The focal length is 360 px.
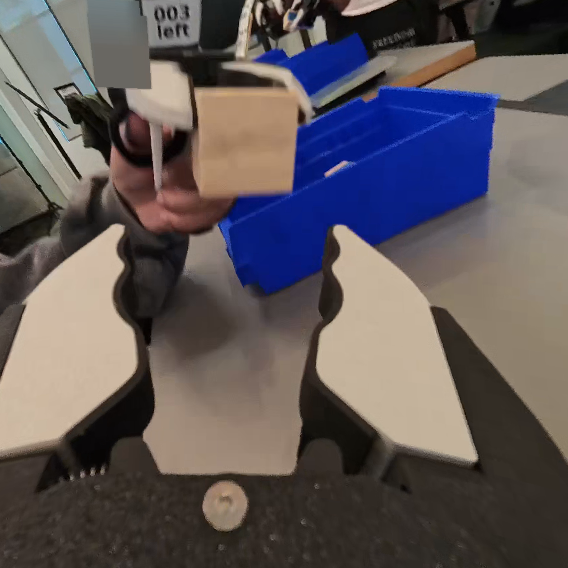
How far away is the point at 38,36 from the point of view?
12.411ft

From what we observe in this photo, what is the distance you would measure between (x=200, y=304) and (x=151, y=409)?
37.8 centimetres

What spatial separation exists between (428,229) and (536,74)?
43.8cm

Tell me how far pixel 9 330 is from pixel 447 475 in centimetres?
8.8

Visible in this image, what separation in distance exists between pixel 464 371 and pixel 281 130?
0.350ft

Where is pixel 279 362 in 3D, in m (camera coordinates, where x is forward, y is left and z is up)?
(0.334, 0.009, -0.068)

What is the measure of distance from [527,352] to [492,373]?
227 mm

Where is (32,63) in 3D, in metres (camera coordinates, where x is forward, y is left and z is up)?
(3.888, 3.151, 2.749)

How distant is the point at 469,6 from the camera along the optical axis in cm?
163.1

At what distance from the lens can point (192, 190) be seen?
24.0cm

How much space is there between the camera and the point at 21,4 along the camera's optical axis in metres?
3.578

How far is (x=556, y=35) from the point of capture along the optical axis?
1.228 metres

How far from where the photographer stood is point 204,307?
435 millimetres

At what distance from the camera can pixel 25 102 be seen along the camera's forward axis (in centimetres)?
398.2

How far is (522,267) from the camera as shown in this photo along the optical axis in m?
0.334

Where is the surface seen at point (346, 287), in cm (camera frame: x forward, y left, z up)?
(9.9, -1.5, 0.0)

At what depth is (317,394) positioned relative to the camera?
0.245 ft
